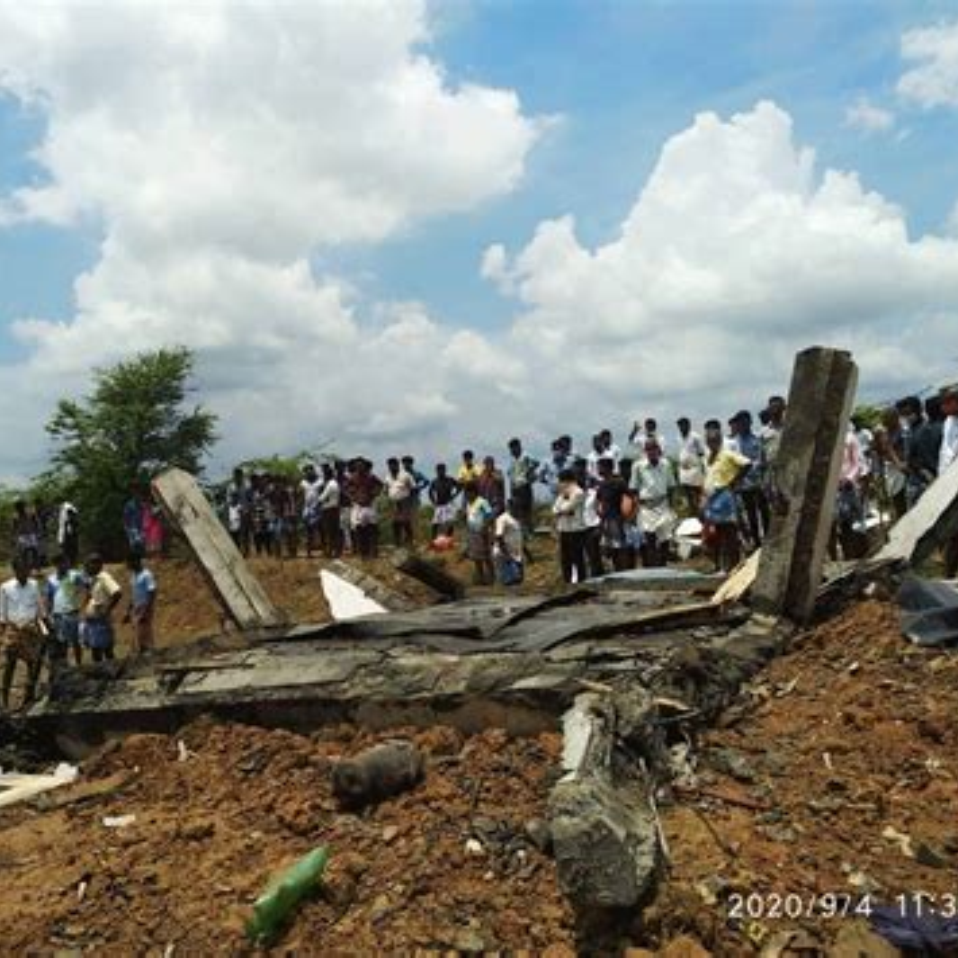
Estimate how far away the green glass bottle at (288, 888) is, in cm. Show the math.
Opposite edges: (327, 847), (250, 939)
True span: about 41.6 cm
Span in pixels = sqrt((327 - 250)^2 + (939 - 847)^2) = 120 px
Focal length: about 1110 px
Distance from the camera = focal length * true span / span in pixels = 1110 * 41.6 / 120 = 384.8 cm
